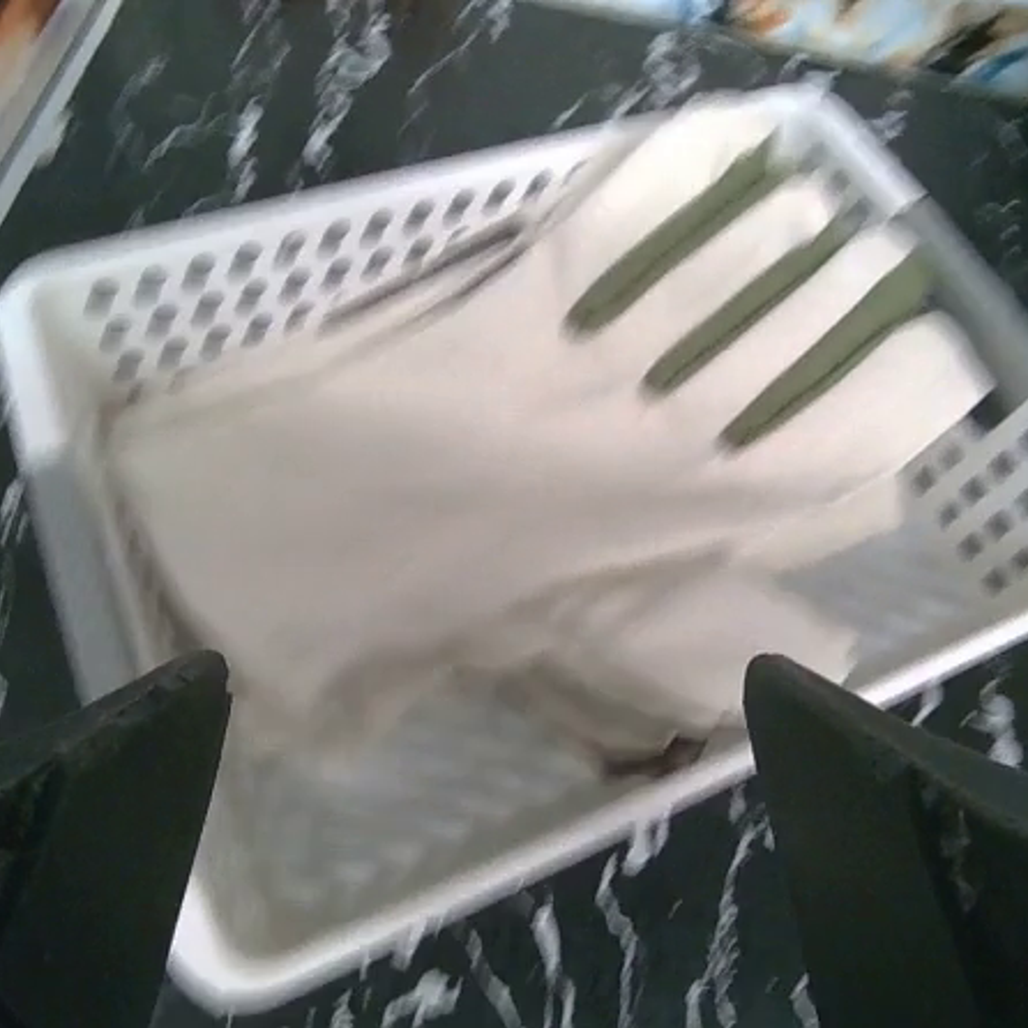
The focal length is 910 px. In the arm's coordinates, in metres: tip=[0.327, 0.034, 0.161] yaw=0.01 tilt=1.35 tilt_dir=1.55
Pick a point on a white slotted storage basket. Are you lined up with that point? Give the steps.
White slotted storage basket: pixel (72, 494)
Spot straight below the gripper: (428, 840)
Offset right in the image ≈ -0.106 m
Offset up in the image ≈ 0.079 m
Image right, in the arm's axes = (cos(yaw), sin(yaw)) = (cos(0.01), sin(0.01)) = (1.000, 0.010)
Image up, in the arm's axes = (-sin(yaw), cos(yaw)) = (-0.010, 1.000)
Move = offset right × image right + offset up × image up = -0.106 × (1.000, 0.010) + 0.079 × (-0.010, 1.000) = (-0.107, 0.078) m
Goal = tip + move = (0.327, 0.034) + (-0.107, 0.078) = (0.220, 0.112) m
Length of the move = √((-0.107)² + 0.078²) = 0.132 m
Lined up (within 0.02 m)? 0.132 ≥ 0.02, so no
